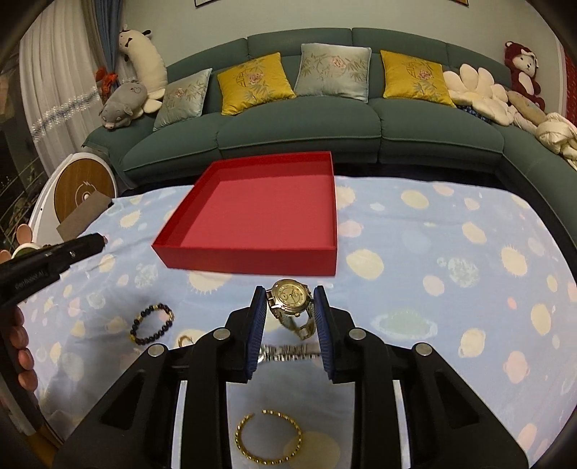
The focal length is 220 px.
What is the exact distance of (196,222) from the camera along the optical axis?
362 mm

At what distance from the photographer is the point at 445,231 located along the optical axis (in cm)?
27.1

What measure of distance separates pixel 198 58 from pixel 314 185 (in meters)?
1.607

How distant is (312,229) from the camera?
313 mm

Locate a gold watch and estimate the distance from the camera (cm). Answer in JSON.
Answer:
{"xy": [290, 299], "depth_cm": 12.1}

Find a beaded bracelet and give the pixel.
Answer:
(153, 324)

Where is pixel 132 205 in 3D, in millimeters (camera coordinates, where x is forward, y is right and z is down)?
(460, -397, -74)

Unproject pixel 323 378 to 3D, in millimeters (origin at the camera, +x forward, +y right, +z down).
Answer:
(169, 31, 132)

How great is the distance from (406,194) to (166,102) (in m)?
1.555

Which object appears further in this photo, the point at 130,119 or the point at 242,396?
the point at 130,119

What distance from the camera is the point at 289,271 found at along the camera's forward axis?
25.1 cm

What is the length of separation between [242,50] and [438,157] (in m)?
1.397

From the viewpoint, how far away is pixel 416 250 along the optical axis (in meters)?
0.257

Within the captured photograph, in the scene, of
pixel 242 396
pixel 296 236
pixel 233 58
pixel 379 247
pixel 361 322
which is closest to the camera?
pixel 242 396

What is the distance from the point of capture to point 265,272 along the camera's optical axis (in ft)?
0.851

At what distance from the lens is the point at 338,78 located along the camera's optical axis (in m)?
0.955

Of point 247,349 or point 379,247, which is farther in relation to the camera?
point 379,247

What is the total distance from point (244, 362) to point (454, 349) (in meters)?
0.219

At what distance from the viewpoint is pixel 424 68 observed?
0.822 m
